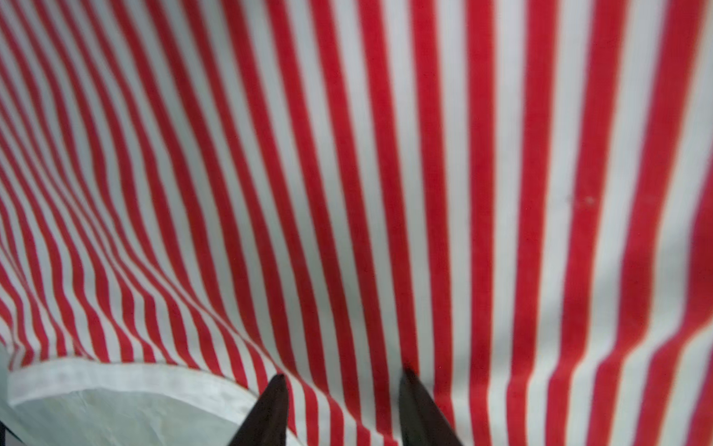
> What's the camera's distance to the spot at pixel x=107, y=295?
I'd say 5.3 inches.
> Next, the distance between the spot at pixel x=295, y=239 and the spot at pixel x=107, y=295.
My estimate is 4.0 inches.
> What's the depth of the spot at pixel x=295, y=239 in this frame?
Looks like 3.8 inches.
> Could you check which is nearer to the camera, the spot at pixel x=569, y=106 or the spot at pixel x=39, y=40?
The spot at pixel x=569, y=106 is closer.
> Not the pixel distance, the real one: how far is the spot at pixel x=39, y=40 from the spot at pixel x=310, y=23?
3.3 inches
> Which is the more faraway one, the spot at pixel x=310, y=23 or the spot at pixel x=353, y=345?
It's the spot at pixel x=353, y=345.
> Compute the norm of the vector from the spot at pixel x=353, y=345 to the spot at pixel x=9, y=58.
The distance is about 5.4 inches.
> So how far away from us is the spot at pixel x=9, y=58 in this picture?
The spot at pixel x=9, y=58 sits about 3.4 inches away.
